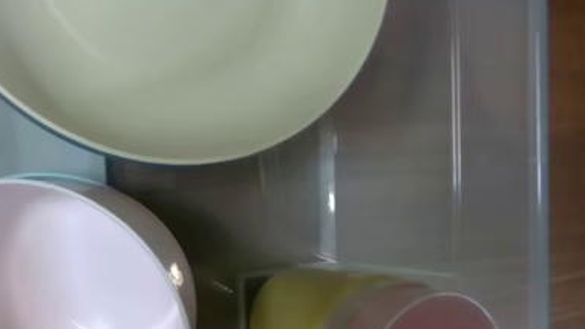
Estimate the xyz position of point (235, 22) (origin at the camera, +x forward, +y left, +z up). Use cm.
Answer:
(26.0, 3.0, 7.4)

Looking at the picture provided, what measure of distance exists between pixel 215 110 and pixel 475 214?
0.228 metres

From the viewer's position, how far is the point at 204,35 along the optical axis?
25.4cm

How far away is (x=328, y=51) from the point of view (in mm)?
250

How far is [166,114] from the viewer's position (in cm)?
23.7

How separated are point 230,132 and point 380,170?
0.141 meters

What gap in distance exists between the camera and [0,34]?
0.199 meters

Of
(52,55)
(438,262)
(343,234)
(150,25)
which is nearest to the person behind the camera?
(52,55)

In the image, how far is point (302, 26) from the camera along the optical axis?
262mm

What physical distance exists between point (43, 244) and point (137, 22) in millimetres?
115

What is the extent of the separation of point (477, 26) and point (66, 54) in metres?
0.294

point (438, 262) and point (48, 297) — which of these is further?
point (438, 262)

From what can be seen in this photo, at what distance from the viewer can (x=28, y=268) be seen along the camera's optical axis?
218mm

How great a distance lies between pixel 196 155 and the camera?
0.680 feet

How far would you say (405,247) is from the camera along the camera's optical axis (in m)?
0.347

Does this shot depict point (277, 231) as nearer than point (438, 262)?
Yes

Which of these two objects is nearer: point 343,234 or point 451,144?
point 343,234

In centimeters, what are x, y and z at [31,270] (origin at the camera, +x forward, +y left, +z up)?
(21.9, 12.1, -4.9)

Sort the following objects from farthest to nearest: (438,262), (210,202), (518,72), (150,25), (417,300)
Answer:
1. (518,72)
2. (438,262)
3. (210,202)
4. (150,25)
5. (417,300)

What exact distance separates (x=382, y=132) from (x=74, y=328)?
223 millimetres

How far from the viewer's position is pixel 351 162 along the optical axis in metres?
0.328

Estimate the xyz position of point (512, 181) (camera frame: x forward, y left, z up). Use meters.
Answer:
(0.398, -0.168, -0.013)

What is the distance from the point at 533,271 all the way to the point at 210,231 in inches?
10.73
